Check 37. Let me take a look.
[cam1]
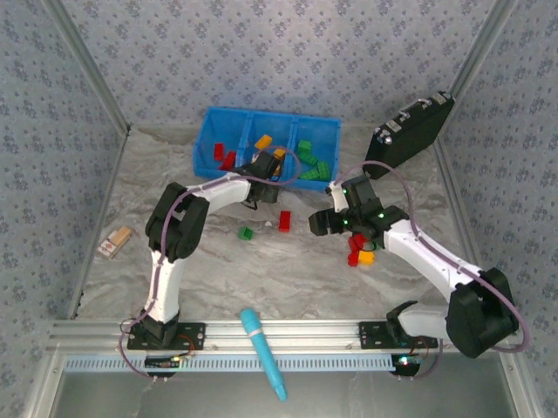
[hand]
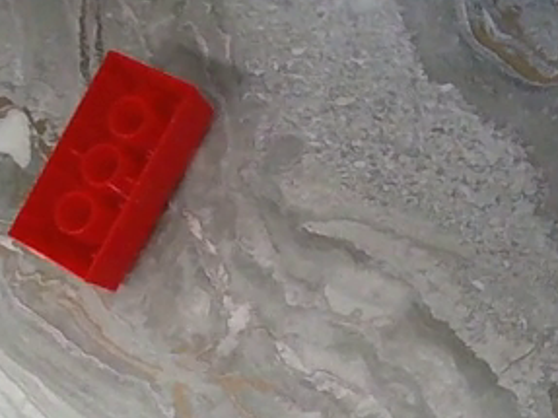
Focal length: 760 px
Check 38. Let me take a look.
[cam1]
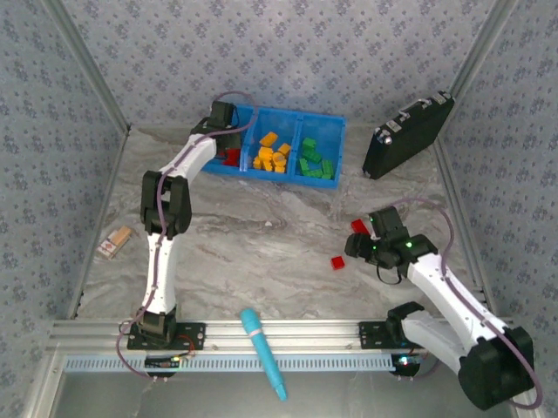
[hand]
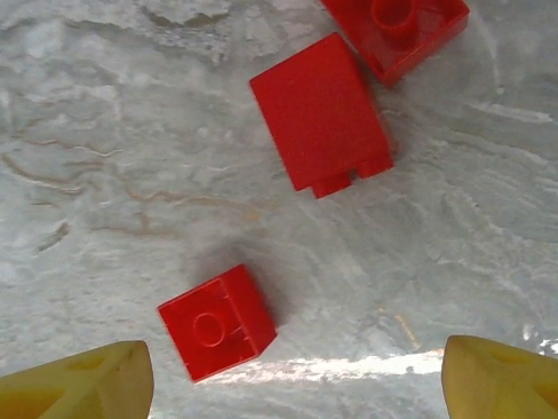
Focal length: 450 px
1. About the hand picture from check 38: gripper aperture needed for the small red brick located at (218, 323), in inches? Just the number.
1.5
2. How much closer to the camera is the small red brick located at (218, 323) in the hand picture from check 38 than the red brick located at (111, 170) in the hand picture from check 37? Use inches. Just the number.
2.4
